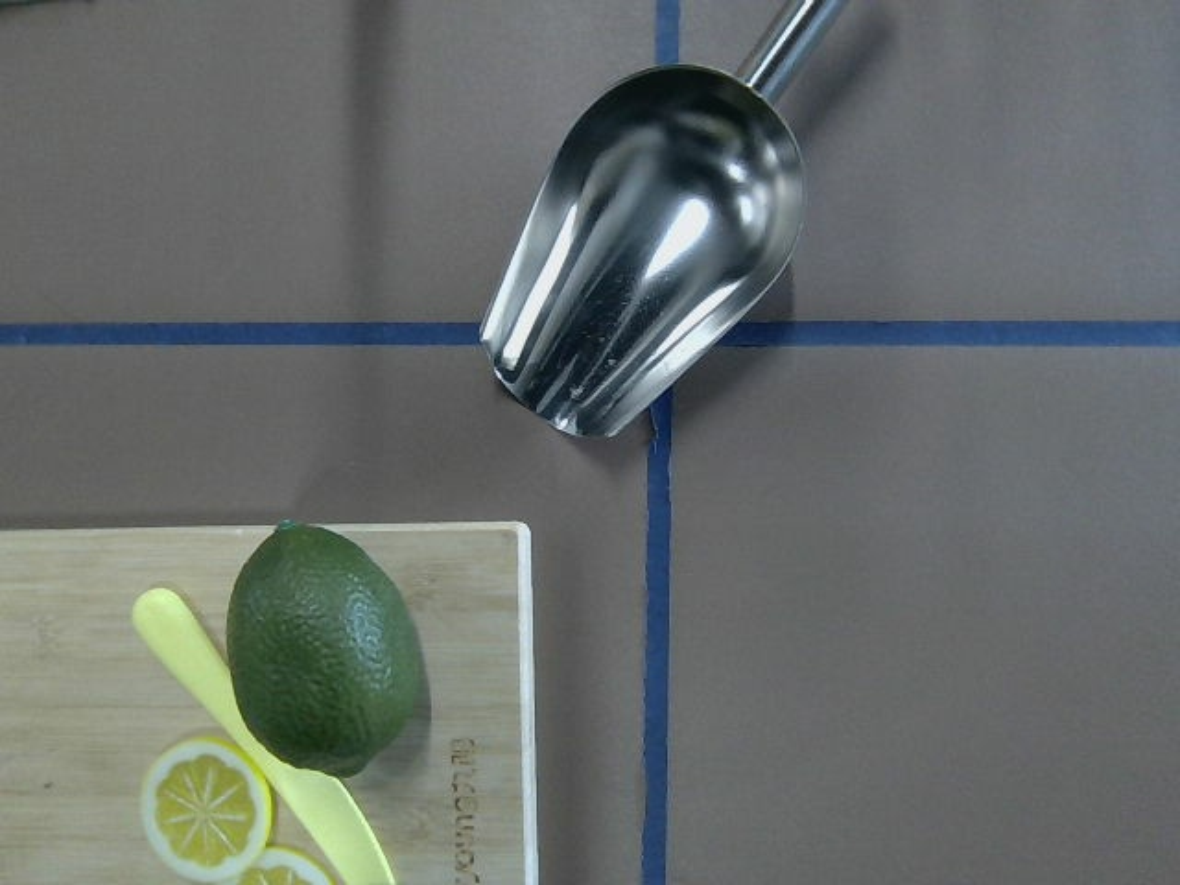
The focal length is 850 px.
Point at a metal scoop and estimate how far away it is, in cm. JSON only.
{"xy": [666, 220], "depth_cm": 33.6}
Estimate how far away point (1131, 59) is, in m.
0.35
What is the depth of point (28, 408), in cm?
38.6
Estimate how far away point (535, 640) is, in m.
0.36
